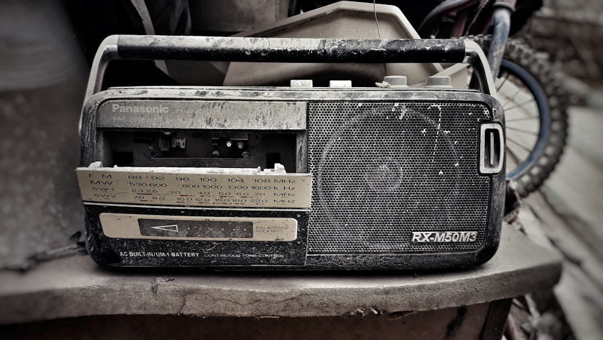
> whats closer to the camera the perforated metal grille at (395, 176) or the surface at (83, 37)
The closer one is the perforated metal grille at (395, 176).
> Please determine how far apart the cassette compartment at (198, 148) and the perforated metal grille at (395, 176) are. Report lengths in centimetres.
Approximately 15.6 cm.
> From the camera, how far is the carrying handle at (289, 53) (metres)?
The depth is 0.311 m.
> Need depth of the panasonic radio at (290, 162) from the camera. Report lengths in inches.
It's 12.0 in away.
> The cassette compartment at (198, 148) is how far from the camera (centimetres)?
The camera is 30.4 cm from the cassette compartment at (198, 148).
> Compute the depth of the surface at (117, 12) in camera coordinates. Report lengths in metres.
Its depth is about 0.400 m.
